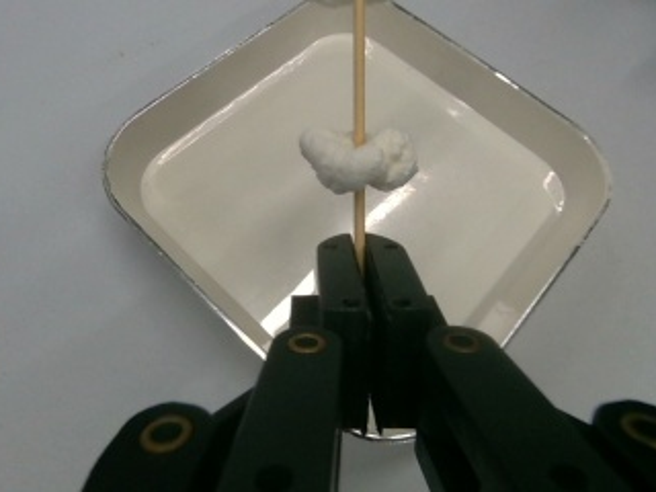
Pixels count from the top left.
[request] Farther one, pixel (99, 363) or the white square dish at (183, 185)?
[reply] The white square dish at (183, 185).
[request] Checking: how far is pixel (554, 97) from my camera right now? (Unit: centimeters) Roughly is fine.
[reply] Approximately 21 centimeters.
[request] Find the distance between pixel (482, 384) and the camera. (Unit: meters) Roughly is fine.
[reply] Approximately 0.06 meters.
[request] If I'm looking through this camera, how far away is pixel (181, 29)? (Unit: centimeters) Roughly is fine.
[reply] Approximately 21 centimeters.
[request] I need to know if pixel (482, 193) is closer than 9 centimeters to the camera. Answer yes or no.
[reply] No.
